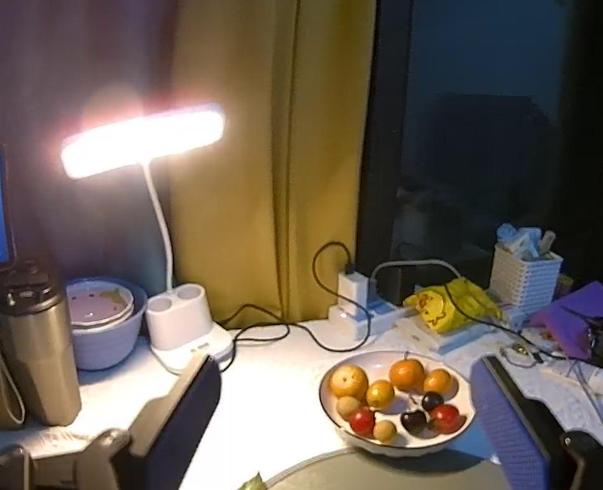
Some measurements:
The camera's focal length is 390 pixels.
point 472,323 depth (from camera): 54.7 centimetres
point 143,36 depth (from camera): 42.2 centimetres
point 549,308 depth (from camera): 54.3 centimetres
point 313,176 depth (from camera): 52.0 centimetres
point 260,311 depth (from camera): 59.9 centimetres
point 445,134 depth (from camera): 67.5 centimetres
